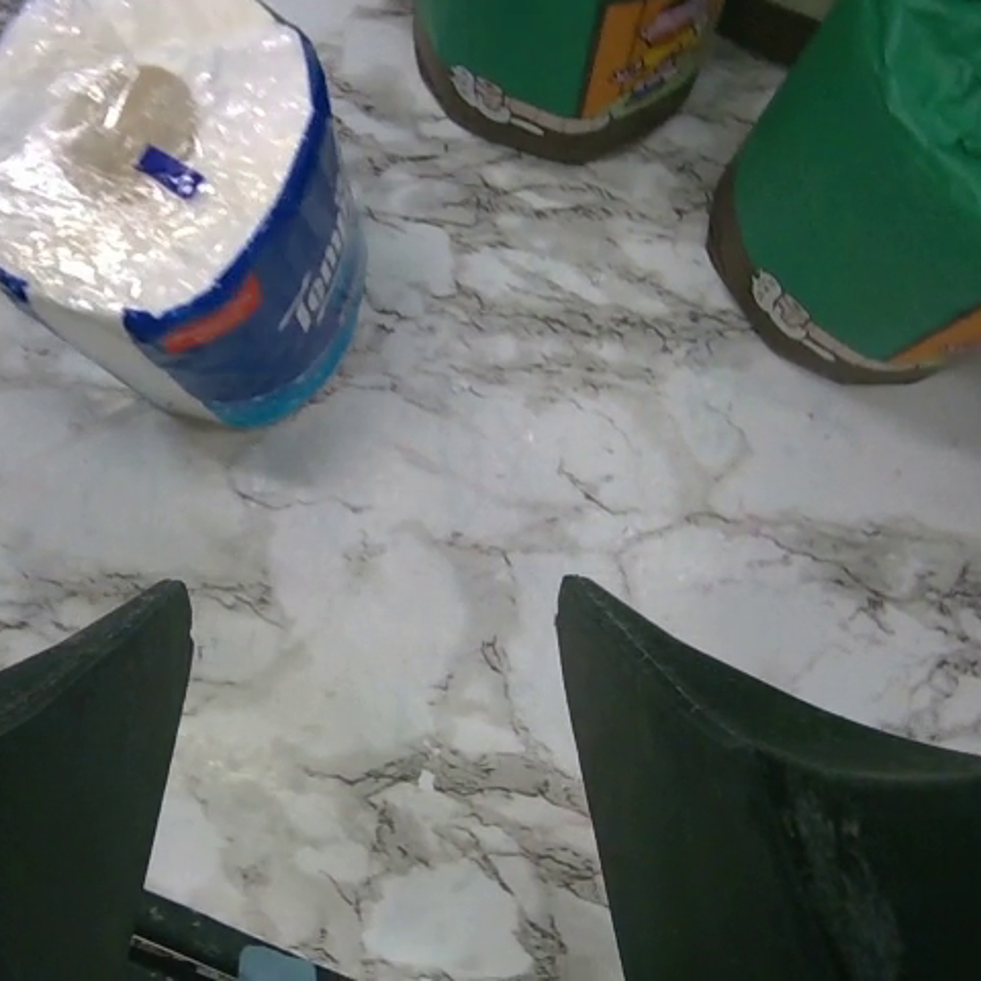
Prompt: how far from the blue plastic-wrapped paper towel roll at (x=142, y=178) are the gripper tips right now
Use cm.
Response: 13 centimeters

